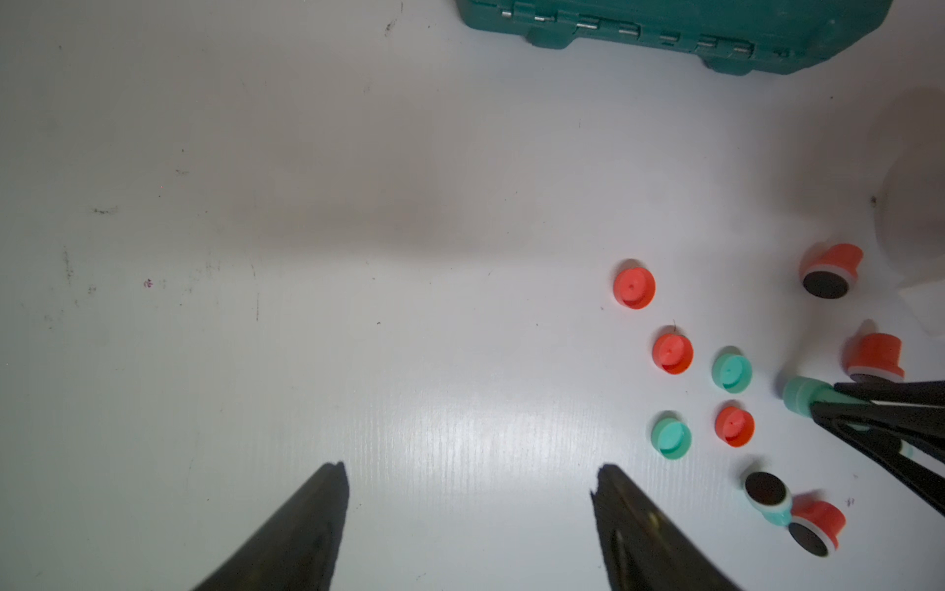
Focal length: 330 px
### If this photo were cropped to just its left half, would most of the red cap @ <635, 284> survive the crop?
no

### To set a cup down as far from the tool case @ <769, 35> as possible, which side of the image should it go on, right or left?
left

